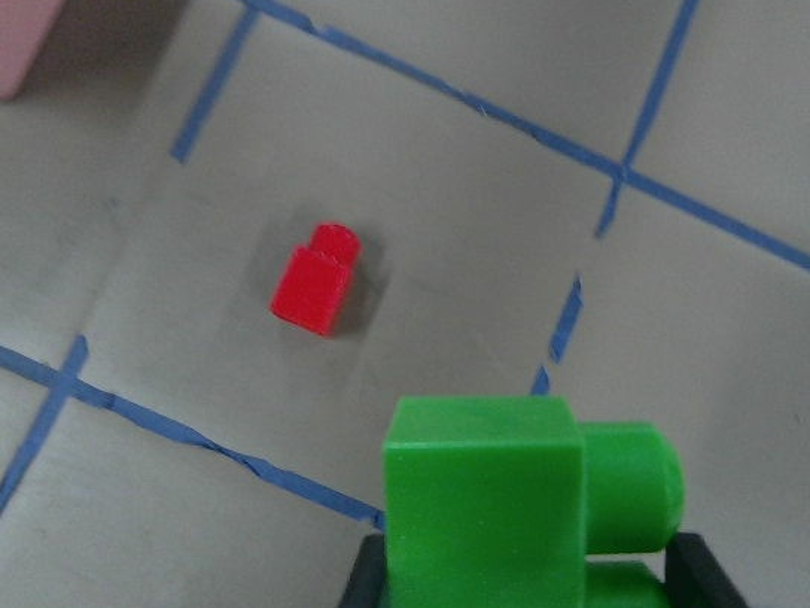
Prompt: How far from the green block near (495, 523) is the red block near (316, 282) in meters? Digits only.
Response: 0.252

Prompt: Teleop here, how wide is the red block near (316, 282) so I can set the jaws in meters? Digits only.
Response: 0.033

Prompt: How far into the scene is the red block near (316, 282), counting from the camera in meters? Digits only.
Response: 0.356

